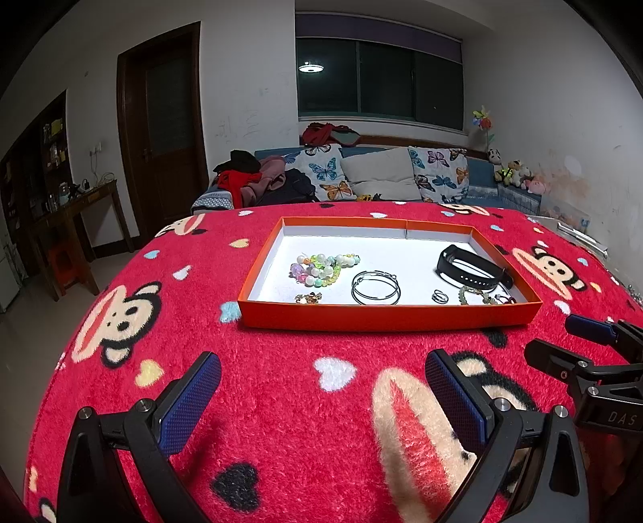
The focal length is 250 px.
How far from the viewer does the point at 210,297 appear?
251 mm

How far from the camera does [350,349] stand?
0.629 feet

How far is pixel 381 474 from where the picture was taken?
0.351ft

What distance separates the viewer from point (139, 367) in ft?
0.546

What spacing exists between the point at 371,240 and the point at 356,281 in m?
0.106

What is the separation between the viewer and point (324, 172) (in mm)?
1641

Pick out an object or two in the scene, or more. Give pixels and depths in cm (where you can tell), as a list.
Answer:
- blanket (281,402): 15.2 cm
- orange tray (386,318): 19.3 cm
- small gold charm (309,298)
- pastel bead bracelet (324,268)
- silver ring (440,297)
- green bead bracelet (476,296)

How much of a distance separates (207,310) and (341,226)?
0.705ft

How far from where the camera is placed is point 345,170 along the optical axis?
1.684 m

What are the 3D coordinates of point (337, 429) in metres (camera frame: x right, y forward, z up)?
(0.010, 0.135, -0.094)

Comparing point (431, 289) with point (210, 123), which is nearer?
point (431, 289)

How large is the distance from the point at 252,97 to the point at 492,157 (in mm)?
2326

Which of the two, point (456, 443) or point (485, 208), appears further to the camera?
point (485, 208)

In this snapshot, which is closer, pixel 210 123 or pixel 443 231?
pixel 443 231

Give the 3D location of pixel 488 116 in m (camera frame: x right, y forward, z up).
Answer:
(1.647, 1.630, 1.618)

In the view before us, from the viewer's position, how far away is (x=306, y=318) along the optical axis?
0.198 meters

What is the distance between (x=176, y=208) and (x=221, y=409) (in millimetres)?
2413

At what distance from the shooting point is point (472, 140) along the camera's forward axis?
2.206 metres
